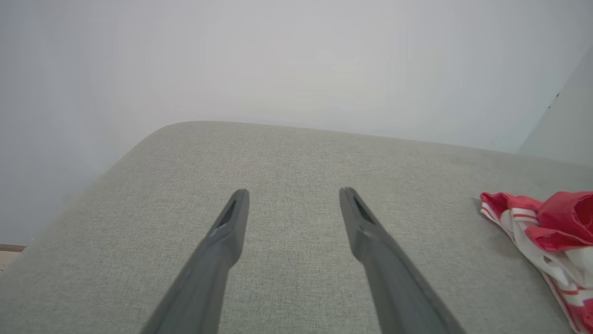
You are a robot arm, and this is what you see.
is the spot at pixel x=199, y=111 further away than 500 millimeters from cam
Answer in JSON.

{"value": true}

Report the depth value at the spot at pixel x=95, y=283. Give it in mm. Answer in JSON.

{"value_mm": 188}

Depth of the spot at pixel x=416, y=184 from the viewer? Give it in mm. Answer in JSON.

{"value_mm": 324}

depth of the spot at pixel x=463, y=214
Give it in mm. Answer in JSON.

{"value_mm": 282}

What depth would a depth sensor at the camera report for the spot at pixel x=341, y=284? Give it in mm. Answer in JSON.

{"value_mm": 202}

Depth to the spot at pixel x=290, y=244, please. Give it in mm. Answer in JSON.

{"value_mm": 230}

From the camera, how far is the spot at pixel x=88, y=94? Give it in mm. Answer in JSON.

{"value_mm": 617}

